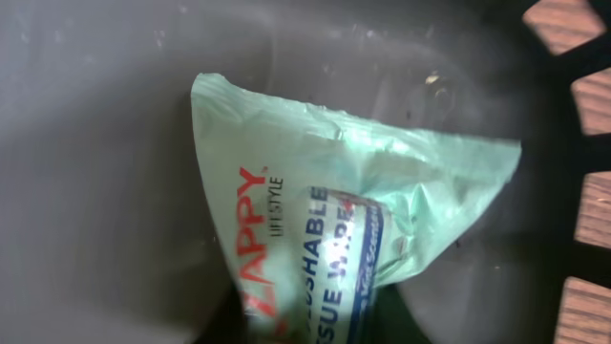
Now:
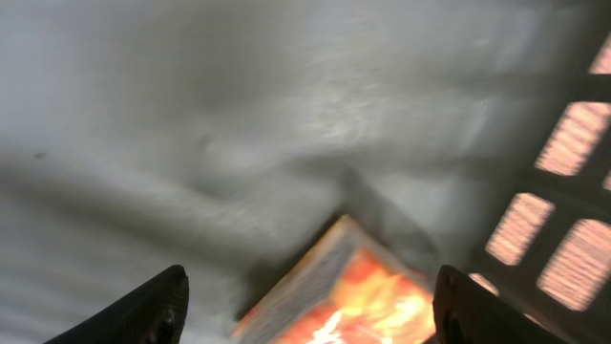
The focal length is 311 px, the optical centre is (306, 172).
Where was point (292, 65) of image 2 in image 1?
out of view
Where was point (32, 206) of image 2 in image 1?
out of view
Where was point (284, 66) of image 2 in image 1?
out of view
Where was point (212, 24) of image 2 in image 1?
out of view
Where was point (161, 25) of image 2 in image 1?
out of view
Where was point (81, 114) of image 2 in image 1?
out of view
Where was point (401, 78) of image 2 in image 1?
out of view
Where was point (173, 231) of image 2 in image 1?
out of view
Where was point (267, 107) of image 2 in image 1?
out of view
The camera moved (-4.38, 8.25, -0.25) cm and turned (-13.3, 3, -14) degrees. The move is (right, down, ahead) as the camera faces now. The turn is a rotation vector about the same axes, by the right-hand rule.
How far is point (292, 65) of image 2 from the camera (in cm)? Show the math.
Same point in image 1: out of view, so can't triangulate
Estimated depth: about 11.7 cm
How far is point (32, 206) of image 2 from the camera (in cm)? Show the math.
Same point in image 1: out of view, so can't triangulate
Estimated depth: about 12.2 cm
